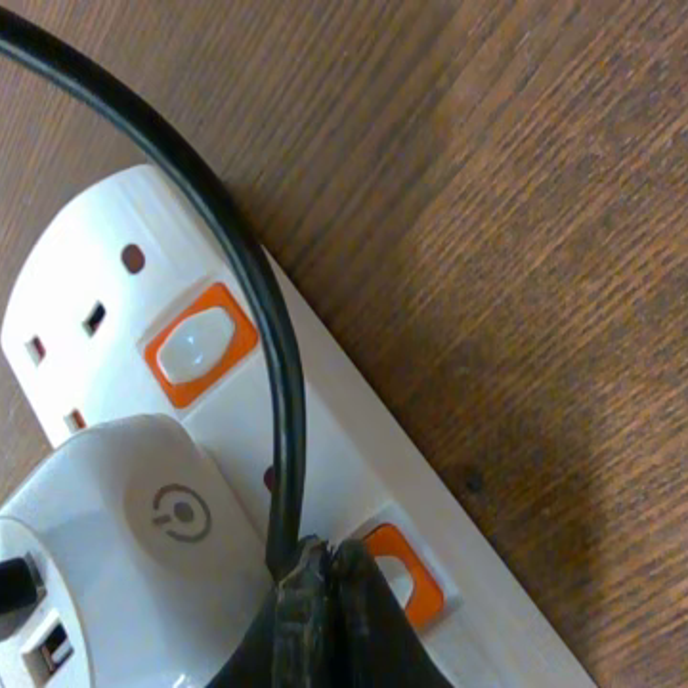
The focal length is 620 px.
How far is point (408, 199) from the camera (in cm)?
11.8
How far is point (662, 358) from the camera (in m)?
0.095
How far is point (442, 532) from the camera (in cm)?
10.3
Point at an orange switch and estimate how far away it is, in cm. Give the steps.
Pixel: (385, 541)
Endpoints: (379, 526), (433, 618)
Size in pixels = √((433 − 379)² + (618 − 526)²) = 107 px
True size ≈ 1.6 cm
Distance from the camera = focal length × true size / size in pixels = 620 × 1.6 / 107 = 9.3 cm
